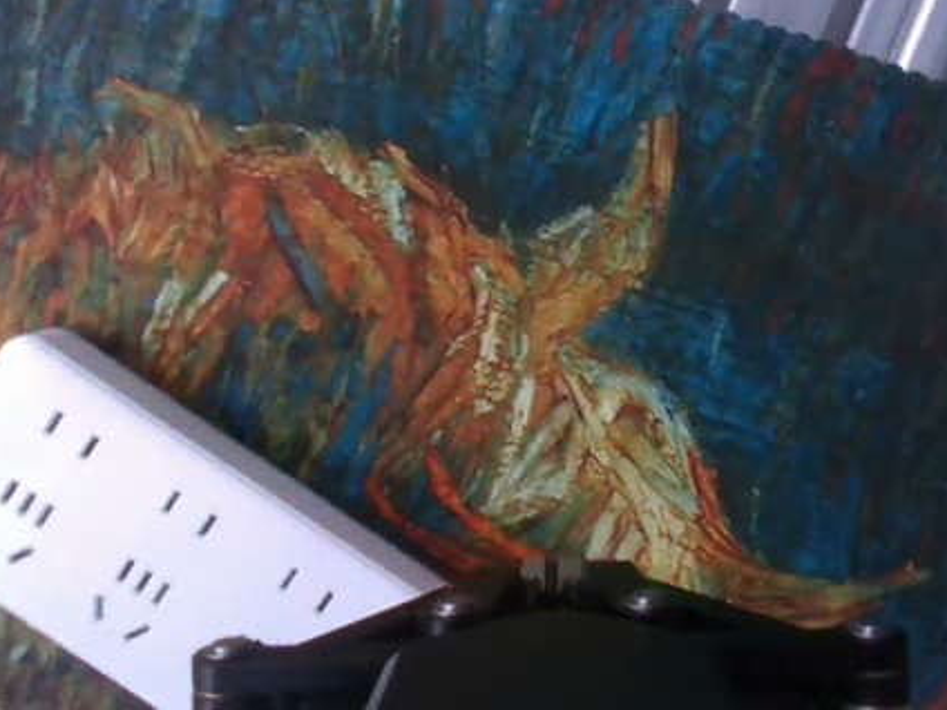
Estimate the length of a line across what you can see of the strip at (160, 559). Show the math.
Real size ≈ 7.7 cm
Edge pixels: (89, 667), (236, 445)
Apparent size = √((236 − 89)² + (667 − 445)²) = 266 px
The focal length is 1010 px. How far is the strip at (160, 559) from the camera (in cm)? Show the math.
Depth = focal length × real size / apparent size = 1010 × 7.7 / 266 = 29.2 cm
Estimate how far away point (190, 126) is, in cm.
32.2
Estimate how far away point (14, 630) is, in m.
0.328
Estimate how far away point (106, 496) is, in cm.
29.9
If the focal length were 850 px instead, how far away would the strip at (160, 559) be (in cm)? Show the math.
Depth = focal length × real size / apparent size = 850 × 7.7 / 266 = 24.6 cm
